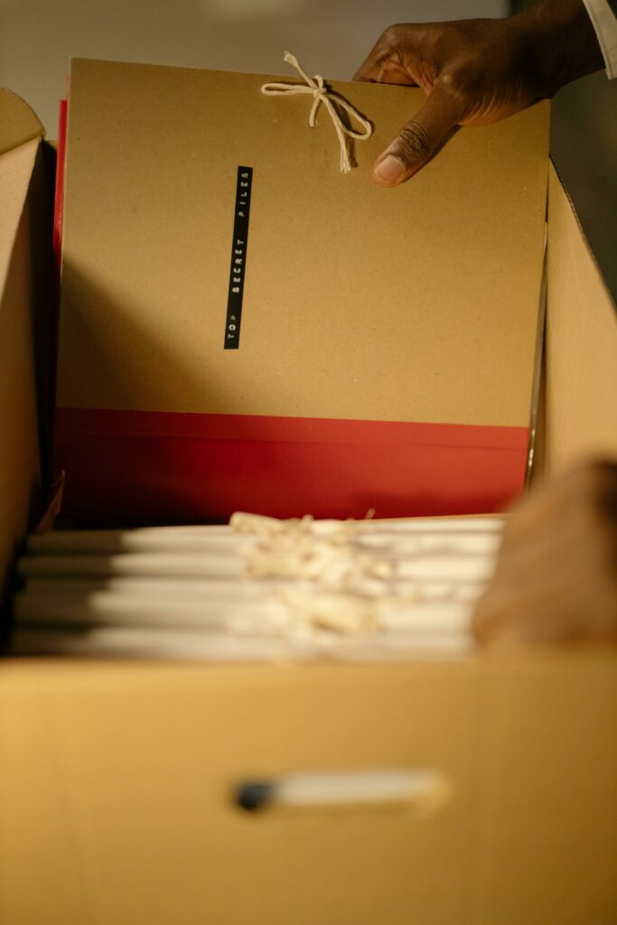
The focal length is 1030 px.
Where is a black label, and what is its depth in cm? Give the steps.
Position in the image: (238, 258)
Edges: (230, 349), (245, 167)
Size in the image = √((245 - 230)² + (349 - 167)²) = 183 px
Real size ≈ 11.3 cm
Distance = focal length · real size / size in the image = 1030 · 11.3 / 183 = 63.6 cm
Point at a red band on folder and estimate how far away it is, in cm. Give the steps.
Position in the image: (277, 467)
Edges: (55, 463), (522, 471)
Size in the image = √((522 - 55)² + (471 - 463)²) = 467 px
Real size ≈ 30.7 cm
Distance = focal length · real size / size in the image = 1030 · 30.7 / 467 = 67.7 cm
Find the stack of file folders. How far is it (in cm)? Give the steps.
Position in the image: (257, 591)
Edges: (15, 599), (490, 576)
Size in the image = √((490 - 15)² + (599 - 576)²) = 476 px
Real size ≈ 24.7 cm
Distance = focal length · real size / size in the image = 1030 · 24.7 / 476 = 53.4 cm
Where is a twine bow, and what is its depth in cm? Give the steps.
Position in the image: (330, 105)
Edges: (283, 60), (365, 140)
Size in the image = √((365 - 283)² + (140 - 60)²) = 115 px
Real size ≈ 7.0 cm
Distance = focal length · real size / size in the image = 1030 · 7.0 / 115 = 62.7 cm
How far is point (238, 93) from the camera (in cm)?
62.7
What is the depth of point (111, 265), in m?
0.64
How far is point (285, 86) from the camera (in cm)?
62.7
